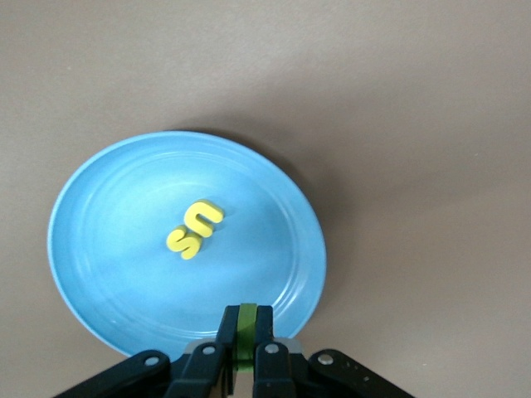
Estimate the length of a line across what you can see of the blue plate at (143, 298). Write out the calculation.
Physical size ≈ 18.9 cm
Opposite edges: (51, 266), (315, 217)
Size in pixels = √((315 − 51)² + (266 − 217)²) = 269 px
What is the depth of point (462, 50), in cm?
20.3
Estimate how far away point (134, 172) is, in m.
0.220
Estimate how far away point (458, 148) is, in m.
0.225
